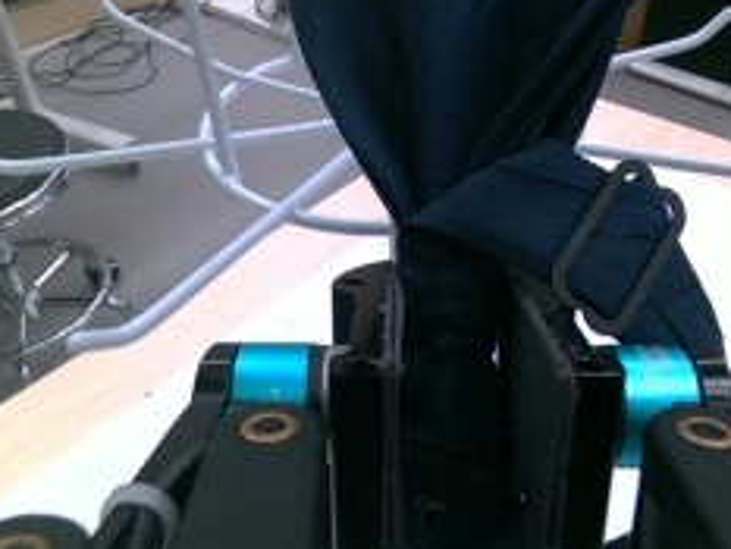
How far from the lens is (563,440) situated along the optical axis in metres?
0.078

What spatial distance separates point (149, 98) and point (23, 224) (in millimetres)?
1187

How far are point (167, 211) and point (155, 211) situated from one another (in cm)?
3.0

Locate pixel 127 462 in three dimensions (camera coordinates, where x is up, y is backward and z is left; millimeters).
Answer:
(-95, -343, 120)

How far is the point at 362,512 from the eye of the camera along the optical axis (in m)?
0.082

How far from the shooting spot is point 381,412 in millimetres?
80

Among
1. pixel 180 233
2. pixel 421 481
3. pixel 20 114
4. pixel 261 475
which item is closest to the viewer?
pixel 261 475

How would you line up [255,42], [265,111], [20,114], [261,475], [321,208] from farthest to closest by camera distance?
[255,42] → [265,111] → [20,114] → [321,208] → [261,475]

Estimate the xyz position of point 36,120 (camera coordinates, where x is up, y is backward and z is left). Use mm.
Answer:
(240, -1083, 516)

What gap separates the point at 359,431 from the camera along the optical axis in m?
0.081

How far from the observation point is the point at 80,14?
2.461 meters

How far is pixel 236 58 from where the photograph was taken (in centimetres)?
223.0

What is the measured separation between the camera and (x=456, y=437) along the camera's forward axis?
0.322 ft

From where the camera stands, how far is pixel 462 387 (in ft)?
0.323

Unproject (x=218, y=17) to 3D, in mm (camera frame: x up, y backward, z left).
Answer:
(923, -2477, 529)

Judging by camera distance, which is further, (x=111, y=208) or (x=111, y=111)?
(x=111, y=111)

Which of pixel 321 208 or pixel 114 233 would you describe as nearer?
pixel 321 208

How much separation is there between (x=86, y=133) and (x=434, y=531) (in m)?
1.867

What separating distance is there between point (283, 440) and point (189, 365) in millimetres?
336

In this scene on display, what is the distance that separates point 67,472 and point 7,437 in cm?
6.5

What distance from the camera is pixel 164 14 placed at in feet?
8.334

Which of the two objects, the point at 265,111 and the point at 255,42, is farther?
the point at 255,42

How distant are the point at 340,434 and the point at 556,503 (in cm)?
2.7
